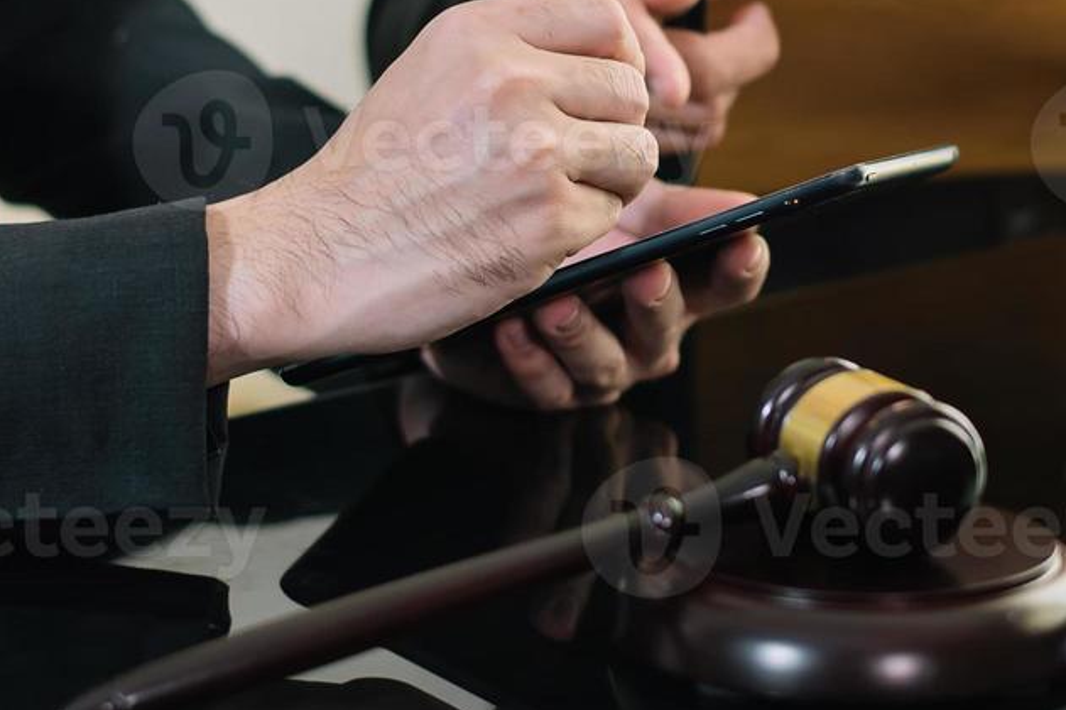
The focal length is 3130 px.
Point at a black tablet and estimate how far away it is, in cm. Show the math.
Pixel: (651, 252)
Endpoints: (289, 381), (953, 147)
Apparent span = √((953 − 289)² + (381 − 147)²) = 704 px
True span ≈ 22.1 cm
Distance = focal length × true span ÷ apparent span = 3130 × 22.1 ÷ 704 = 98.3 cm
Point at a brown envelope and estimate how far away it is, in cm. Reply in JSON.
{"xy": [980, 34], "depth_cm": 121.7}
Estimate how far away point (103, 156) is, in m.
1.371
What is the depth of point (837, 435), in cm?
85.9
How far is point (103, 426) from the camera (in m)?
0.946
